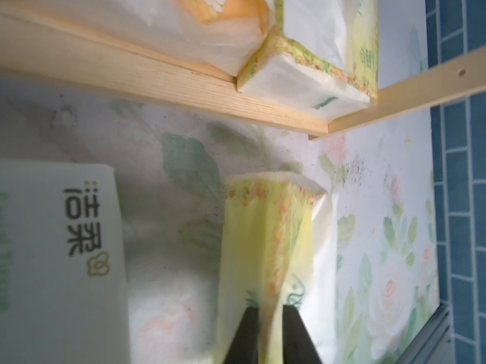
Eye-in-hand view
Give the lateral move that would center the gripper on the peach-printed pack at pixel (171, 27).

3.9 cm to the left.

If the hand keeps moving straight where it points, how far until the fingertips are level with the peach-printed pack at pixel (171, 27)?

4.0 cm.

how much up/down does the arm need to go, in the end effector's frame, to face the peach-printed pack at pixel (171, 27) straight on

10.4 cm up.

